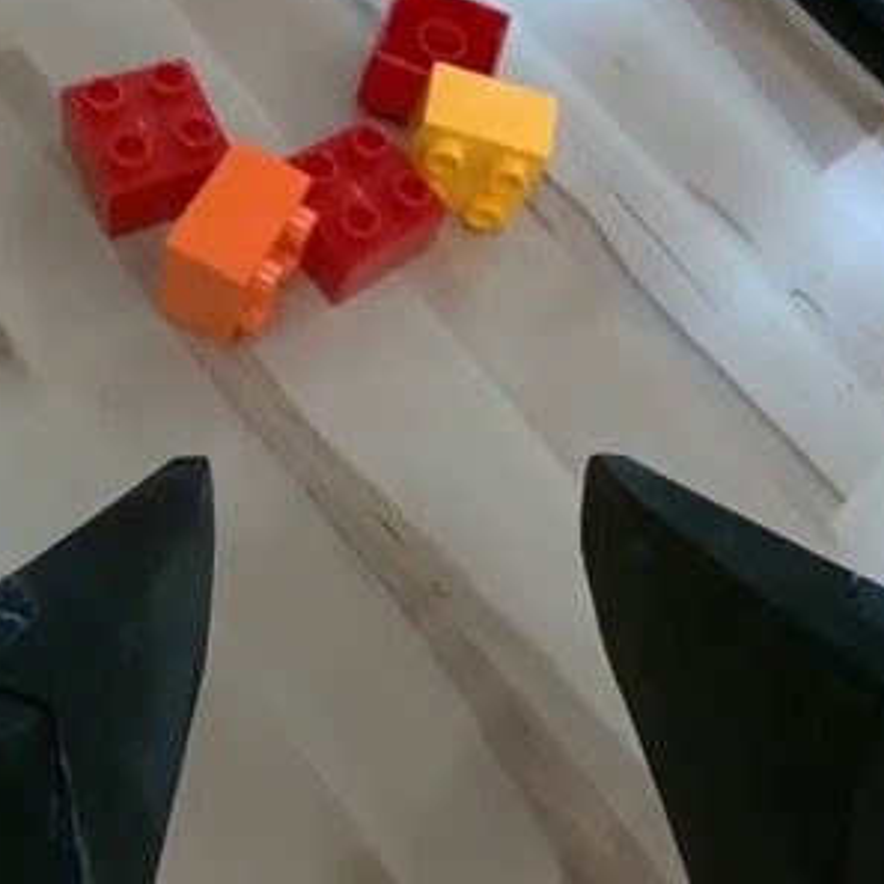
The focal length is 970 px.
Question: Reading across the image the way English is read, which one comes later, the small orange block at (245, 227) or the yellow cube at (489, 120)?
Answer: the yellow cube

Question: With x counting up from the image's left edge, would assigning the yellow cube at (489, 120)'s x to the small orange block at (245, 227) by mistake give an x that is too small or too large?
Answer: too large

